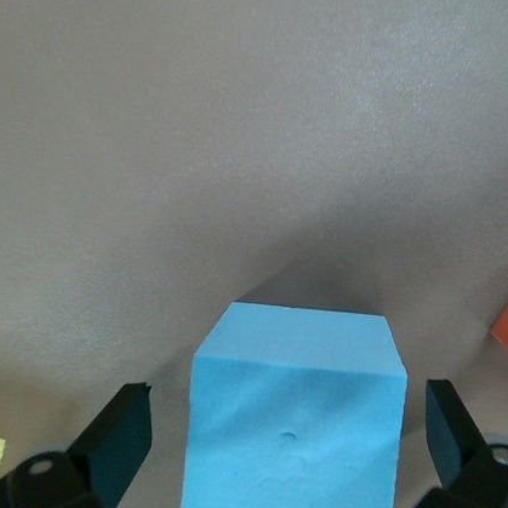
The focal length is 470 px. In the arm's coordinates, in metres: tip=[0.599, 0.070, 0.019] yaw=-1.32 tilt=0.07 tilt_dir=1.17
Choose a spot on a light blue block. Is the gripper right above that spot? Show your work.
Light blue block: at (298, 389)
Where the gripper would land: (288, 389)
Offset right in the picture ≈ 0.007 m
Offset up in the picture ≈ 0.016 m
Picture right, in the arm's axes = (cos(yaw), sin(yaw)) = (cos(-1.32), sin(-1.32)) = (0.248, -0.969)
Picture up, in the arm's axes = (-sin(yaw), cos(yaw)) = (0.969, 0.248)
Move = offset right · picture right + offset up · picture up = 0.007 · (0.248, -0.969) + 0.016 · (0.969, 0.248) = (0.017, -0.003) m
New position = tip + move = (0.599, 0.070) + (0.017, -0.003) = (0.616, 0.067) m
Length of the move = √(0.017² + (-0.003)²) = 0.017 m
Lined up (within 0.02 m)? 0.017 < 0.02, so yes
